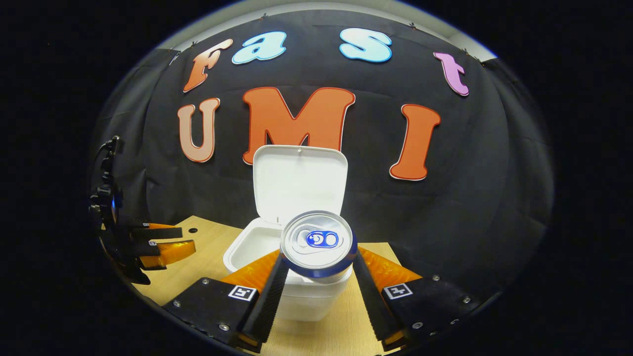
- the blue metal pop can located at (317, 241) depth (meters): 0.11
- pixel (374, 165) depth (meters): 0.48
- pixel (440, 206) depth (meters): 0.50
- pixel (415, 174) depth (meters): 0.47
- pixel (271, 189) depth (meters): 0.32
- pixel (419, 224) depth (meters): 0.55
